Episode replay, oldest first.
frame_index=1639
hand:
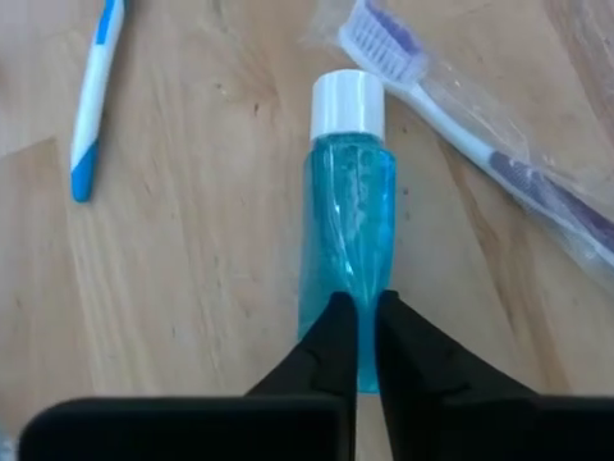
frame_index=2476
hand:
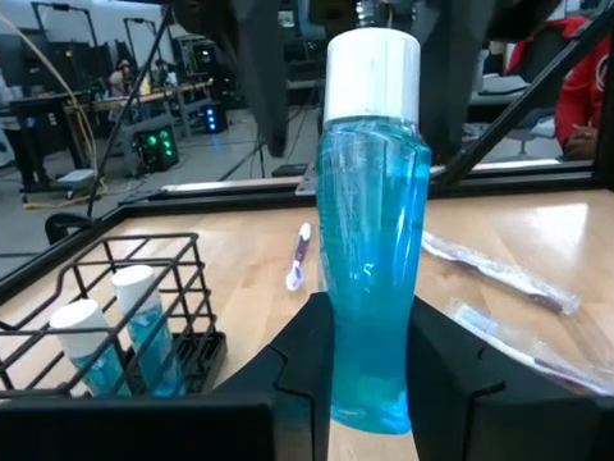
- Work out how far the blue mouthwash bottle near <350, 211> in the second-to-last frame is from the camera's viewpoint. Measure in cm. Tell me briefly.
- Roughly 11.0 centimeters.
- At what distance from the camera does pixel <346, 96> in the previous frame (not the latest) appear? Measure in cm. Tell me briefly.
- Roughly 12.0 centimeters.
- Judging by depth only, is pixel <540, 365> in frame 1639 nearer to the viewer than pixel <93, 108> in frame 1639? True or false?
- true
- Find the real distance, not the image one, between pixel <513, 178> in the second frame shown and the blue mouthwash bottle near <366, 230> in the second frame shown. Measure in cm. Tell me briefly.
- Roughly 58.0 centimeters in a straight line.
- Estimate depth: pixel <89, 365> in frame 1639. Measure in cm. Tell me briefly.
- 13.7 centimeters from the camera.
